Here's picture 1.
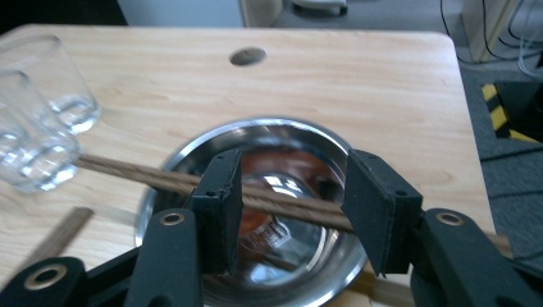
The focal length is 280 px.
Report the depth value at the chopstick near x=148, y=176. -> ~16.9 cm
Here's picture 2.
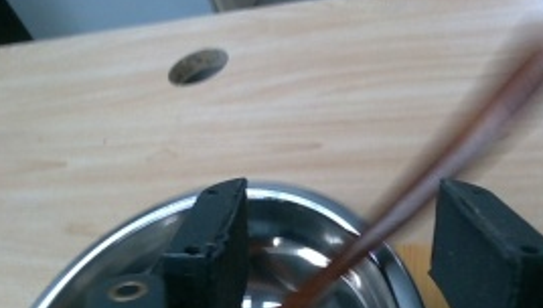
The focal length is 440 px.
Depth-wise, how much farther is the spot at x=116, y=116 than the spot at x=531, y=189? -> ~14.7 cm
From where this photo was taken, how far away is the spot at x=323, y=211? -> ~15.0 cm
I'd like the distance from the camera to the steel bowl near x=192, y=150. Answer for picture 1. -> ~19.3 cm
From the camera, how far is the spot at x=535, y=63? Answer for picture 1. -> ~124.6 cm
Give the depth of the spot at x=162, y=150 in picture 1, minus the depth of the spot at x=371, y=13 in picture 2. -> -7.0 cm
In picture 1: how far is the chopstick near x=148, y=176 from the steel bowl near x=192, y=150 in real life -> ~3.6 cm
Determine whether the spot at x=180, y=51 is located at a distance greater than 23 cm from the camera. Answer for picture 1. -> yep
